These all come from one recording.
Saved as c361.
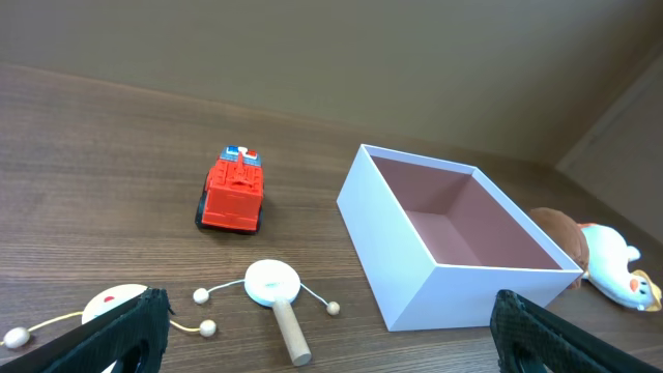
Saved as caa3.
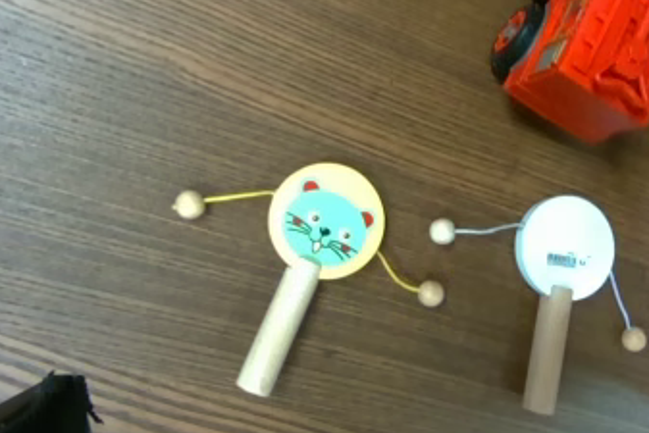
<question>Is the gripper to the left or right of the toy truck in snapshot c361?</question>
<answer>right</answer>
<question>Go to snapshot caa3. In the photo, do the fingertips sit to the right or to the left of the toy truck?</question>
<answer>left</answer>
